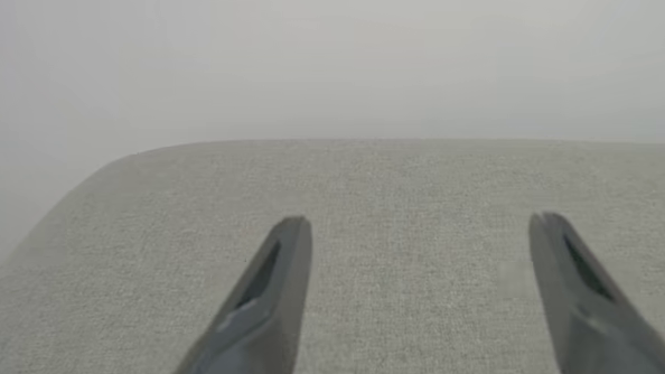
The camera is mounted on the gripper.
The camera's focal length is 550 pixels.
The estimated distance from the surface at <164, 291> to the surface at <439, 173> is 19.2cm.
